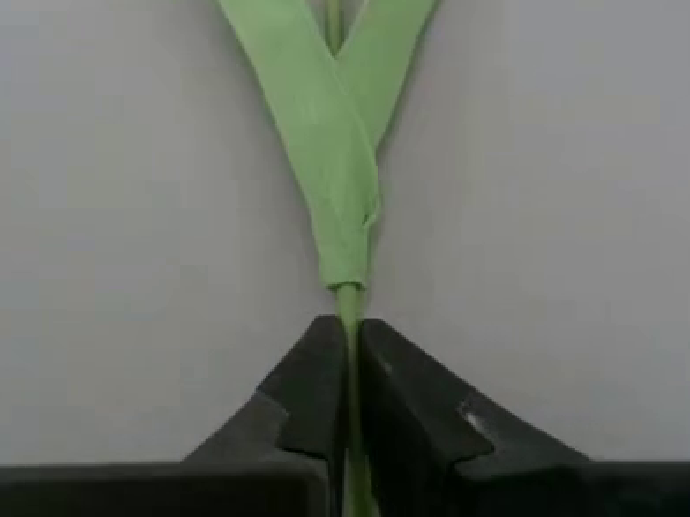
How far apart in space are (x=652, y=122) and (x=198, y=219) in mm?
104

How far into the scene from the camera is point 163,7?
0.456 ft

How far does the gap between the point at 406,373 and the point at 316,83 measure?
0.063 m

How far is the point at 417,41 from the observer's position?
0.457ft

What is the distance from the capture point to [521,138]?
130mm

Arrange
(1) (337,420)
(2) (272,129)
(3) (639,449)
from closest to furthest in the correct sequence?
(1) (337,420)
(3) (639,449)
(2) (272,129)

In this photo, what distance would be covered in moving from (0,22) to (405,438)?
13.9cm

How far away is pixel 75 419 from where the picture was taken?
10.0cm

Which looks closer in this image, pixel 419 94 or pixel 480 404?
pixel 480 404

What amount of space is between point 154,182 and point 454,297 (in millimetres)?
67

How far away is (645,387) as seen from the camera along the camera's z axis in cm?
11.0

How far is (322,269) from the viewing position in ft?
0.360

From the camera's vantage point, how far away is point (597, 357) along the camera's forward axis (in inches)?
4.41

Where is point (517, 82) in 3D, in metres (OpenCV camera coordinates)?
(0.040, -0.041, 0.136)

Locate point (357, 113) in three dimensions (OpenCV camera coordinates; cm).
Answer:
(0.2, -2.9, 11.7)

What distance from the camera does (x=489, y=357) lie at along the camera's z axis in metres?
0.110

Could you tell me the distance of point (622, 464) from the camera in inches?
1.49

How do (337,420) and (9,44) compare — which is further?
(9,44)

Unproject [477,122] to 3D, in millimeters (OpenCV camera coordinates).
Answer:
(30, -31, 131)

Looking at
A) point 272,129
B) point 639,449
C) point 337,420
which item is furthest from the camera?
point 272,129

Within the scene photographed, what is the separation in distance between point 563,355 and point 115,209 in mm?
94

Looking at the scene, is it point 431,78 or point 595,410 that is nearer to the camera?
point 595,410
